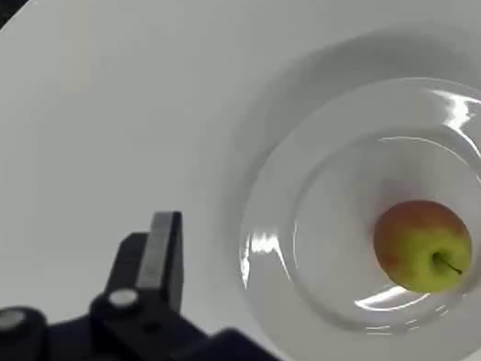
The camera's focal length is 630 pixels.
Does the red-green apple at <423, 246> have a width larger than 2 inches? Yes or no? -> Yes.
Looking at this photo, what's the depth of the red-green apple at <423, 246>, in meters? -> About 0.43 meters from the camera.
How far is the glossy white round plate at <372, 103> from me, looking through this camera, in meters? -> That's 0.46 meters.
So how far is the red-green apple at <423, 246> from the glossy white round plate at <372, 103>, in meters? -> Just about 0.11 meters.
